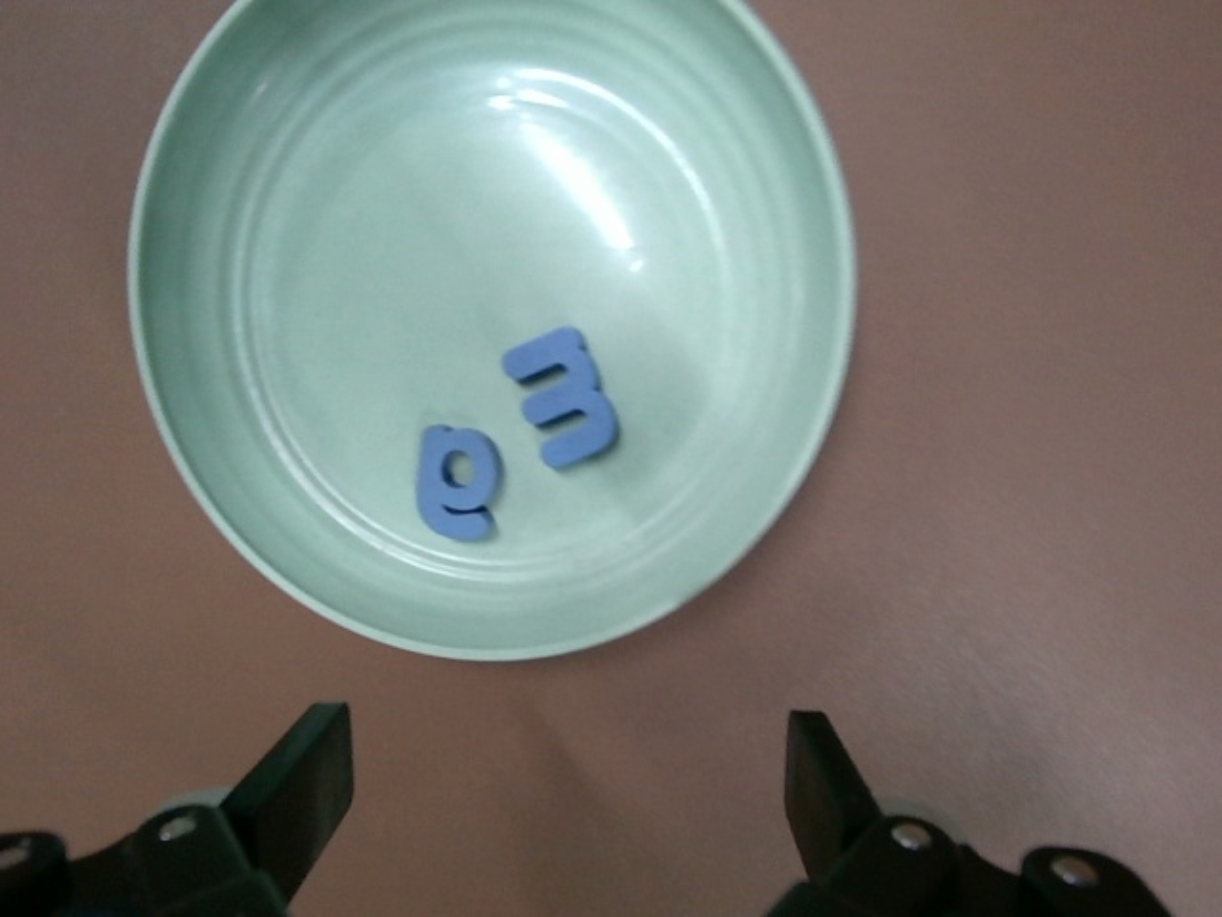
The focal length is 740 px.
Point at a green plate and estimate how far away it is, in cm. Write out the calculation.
Location: (384, 230)
Edge pixels: (132, 330), (852, 330)
Size in the image = 852 - 132 = 720 px
Actual size ≈ 19.7 cm
Distance from the camera = focal length × actual size / size in the image = 740 × 19.7 / 720 = 20.2 cm
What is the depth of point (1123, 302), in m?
0.20
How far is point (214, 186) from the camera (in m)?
0.21
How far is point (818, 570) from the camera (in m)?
0.22
